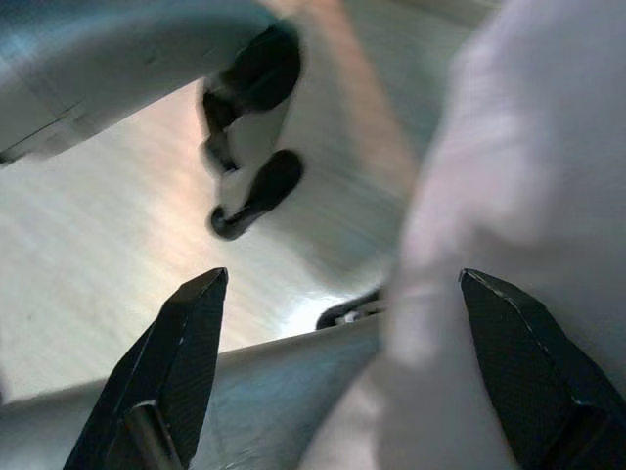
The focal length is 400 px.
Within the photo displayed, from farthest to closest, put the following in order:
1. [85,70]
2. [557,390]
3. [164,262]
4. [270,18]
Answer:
[164,262] → [270,18] → [85,70] → [557,390]

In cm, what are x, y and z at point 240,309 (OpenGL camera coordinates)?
(-12.2, -13.4, -65.5)

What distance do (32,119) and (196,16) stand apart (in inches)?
4.73

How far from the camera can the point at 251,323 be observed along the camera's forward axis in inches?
25.65

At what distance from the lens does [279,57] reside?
1.107ft

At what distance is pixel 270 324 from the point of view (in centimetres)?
64.4

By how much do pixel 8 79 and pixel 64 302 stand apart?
25.26 inches

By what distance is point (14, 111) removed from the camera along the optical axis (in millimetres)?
200

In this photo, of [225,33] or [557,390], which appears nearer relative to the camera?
[557,390]

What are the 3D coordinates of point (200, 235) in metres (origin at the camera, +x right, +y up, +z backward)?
(-0.194, -0.011, -0.676)

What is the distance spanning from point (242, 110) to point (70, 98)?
0.16 m

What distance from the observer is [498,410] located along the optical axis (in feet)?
0.29

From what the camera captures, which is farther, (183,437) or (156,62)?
(156,62)

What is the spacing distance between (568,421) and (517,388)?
1.5cm

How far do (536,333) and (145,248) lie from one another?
2.321 ft

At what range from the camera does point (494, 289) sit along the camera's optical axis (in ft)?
0.32

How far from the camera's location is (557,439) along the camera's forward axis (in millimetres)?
70

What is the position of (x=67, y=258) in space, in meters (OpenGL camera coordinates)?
(-0.455, -0.055, -0.724)

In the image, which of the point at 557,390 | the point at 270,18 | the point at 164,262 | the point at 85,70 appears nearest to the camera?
the point at 557,390

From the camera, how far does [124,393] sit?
67 mm

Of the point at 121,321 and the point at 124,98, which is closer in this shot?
the point at 124,98

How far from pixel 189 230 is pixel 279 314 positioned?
0.701 feet

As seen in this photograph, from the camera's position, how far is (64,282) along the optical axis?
0.72 metres
